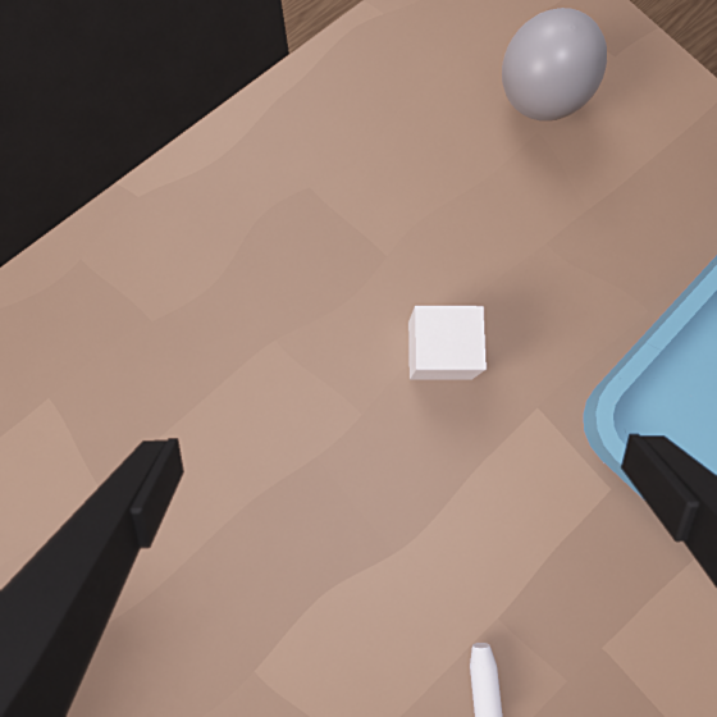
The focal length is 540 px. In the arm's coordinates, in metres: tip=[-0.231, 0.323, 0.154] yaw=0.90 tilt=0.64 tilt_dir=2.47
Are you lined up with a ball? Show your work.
Ball: at (555, 64)
Going straight down, the gripper lands at: (376, 459)
Error right in the picture ≈ 0.072 m
Error up in the picture ≈ 0.154 m
Picture right, in the arm's axes = (cos(yaw), sin(yaw)) = (cos(0.90), sin(0.90)) = (0.622, 0.783)
Picture up, in the arm's axes = (-sin(yaw), cos(yaw)) = (-0.783, 0.622)
Move = error right × picture right + error up × picture up = 0.072 × (0.622, 0.783) + 0.154 × (-0.783, 0.622) = (-0.076, 0.152) m
Goal = tip + move = (-0.231, 0.323) + (-0.076, 0.152) = (-0.307, 0.475) m
Distance to move = √((-0.076)² + 0.152²) = 0.170 m
Lined up (within 0.02 m)? 0.170 ≥ 0.02, so no
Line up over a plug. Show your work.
Plug: at (484, 681)
Going straight down, the gripper lands at: (376, 459)
Error right in the picture ≈ 0.038 m
Error up in the picture ≈ -0.080 m
Picture right, in the arm's axes = (cos(yaw), sin(yaw)) = (cos(0.90), sin(0.90)) = (0.622, 0.783)
Picture up, in the arm's axes = (-sin(yaw), cos(yaw)) = (-0.783, 0.622)
Move = error right × picture right + error up × picture up = 0.038 × (0.622, 0.783) + (-0.080) × (-0.783, 0.622) = (0.086, -0.020) m
Goal = tip + move = (-0.231, 0.323) + (0.086, -0.020) = (-0.145, 0.303) m
Distance to move = √(0.086² + (-0.020)²) = 0.088 m
Lined up already (within 0.02 m)? 0.088 ≥ 0.02, so no
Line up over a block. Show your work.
Block: at (446, 342)
Going straight down, the gripper lands at: (376, 459)
Error right in the picture ≈ 0.026 m
Error up in the picture ≈ 0.044 m
Picture right, in the arm's axes = (cos(yaw), sin(yaw)) = (cos(0.90), sin(0.90)) = (0.622, 0.783)
Picture up, in the arm's axes = (-sin(yaw), cos(yaw)) = (-0.783, 0.622)
Move = error right × picture right + error up × picture up = 0.026 × (0.622, 0.783) + 0.044 × (-0.783, 0.622) = (-0.018, 0.048) m
Goal = tip + move = (-0.231, 0.323) + (-0.018, 0.048) = (-0.249, 0.371) m
Distance to move = √((-0.018)² + 0.048²) = 0.051 m
Lined up already (within 0.02 m)? 0.051 ≥ 0.02, so no
